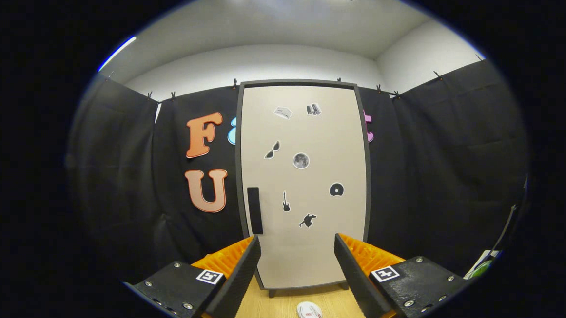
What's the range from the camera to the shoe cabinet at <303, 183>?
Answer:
Its depth is about 407 millimetres.
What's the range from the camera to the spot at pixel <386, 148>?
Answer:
Its depth is about 1078 millimetres.
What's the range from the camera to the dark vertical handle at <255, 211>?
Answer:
Its depth is about 369 millimetres.
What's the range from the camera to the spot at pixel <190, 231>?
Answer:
Its depth is about 886 millimetres.
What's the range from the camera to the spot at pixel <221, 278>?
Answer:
Its depth is about 61 millimetres.
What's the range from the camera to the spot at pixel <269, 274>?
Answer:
Its depth is about 378 millimetres.
